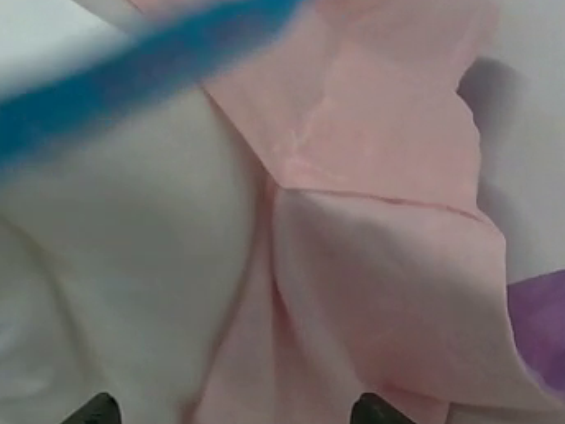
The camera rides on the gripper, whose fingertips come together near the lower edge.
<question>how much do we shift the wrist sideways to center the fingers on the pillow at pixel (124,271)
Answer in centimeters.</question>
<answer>left by 3.2</answer>
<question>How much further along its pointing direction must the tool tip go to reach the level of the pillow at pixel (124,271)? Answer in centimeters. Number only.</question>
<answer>5.1</answer>
